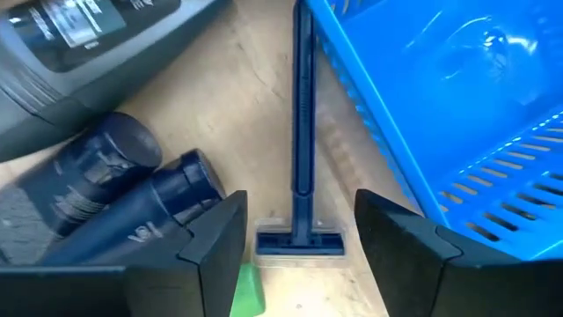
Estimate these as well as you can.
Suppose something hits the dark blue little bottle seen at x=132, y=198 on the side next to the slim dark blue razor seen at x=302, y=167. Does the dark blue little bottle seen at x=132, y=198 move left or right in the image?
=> left
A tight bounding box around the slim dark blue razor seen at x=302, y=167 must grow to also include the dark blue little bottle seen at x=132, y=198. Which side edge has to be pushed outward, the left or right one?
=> left
